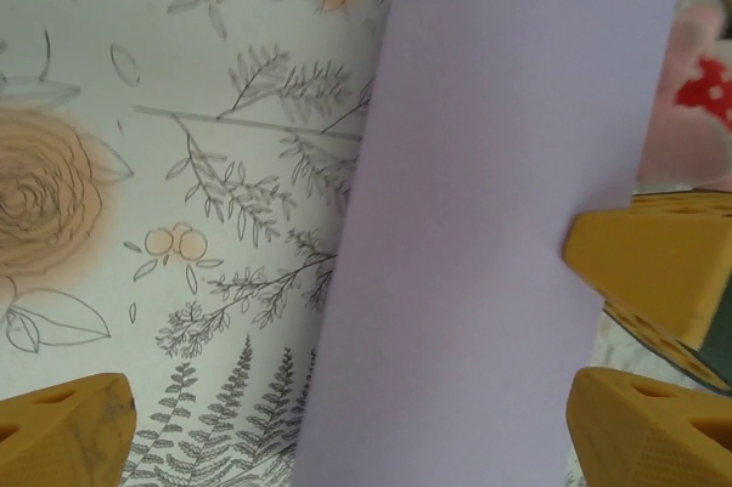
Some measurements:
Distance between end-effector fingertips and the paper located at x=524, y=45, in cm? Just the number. 10.1
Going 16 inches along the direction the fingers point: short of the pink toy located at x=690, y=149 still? No
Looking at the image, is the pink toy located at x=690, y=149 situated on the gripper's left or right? right
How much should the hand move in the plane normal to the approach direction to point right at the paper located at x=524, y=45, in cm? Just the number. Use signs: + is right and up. 4.7, 5.8
